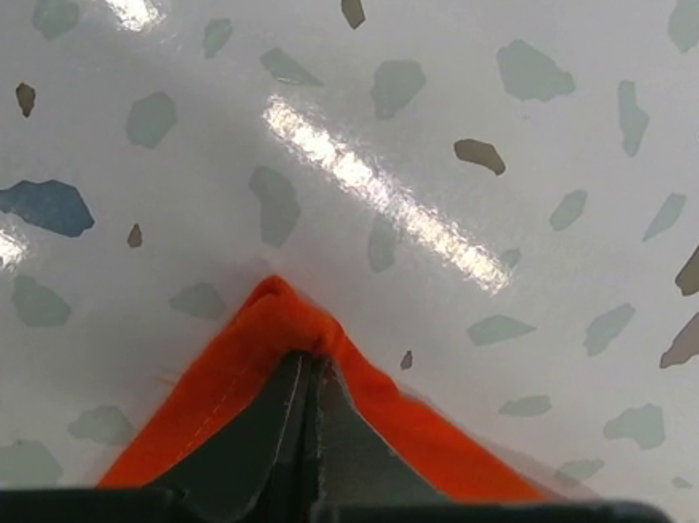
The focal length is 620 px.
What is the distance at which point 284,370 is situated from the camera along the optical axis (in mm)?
130

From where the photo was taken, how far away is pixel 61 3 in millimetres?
120

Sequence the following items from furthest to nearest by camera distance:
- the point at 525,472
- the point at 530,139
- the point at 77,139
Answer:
the point at 525,472, the point at 530,139, the point at 77,139

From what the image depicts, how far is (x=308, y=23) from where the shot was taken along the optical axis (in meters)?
0.130

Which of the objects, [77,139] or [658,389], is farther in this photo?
[658,389]

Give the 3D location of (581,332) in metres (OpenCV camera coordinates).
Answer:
(0.063, 0.019, 0.167)

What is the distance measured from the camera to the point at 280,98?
0.438 ft

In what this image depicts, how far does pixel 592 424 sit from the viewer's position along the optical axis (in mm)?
178

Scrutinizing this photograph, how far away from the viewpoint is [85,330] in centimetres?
13.9

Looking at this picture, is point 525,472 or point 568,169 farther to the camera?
point 525,472

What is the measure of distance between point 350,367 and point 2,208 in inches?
3.38

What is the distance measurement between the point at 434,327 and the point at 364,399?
26 millimetres

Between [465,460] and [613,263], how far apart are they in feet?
0.218

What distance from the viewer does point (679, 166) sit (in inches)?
6.27

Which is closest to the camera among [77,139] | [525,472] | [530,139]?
[77,139]

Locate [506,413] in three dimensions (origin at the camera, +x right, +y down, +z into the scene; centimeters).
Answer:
(4.3, 4.2, 17.0)

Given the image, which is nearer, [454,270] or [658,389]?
[454,270]

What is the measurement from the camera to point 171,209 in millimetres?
135

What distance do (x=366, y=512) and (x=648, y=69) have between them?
0.149 metres

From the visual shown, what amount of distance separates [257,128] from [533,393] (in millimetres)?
102

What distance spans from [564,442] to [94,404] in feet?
0.416

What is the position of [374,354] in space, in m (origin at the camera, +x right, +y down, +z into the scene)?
(0.006, 0.023, 0.156)

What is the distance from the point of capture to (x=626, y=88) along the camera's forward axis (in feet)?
0.492
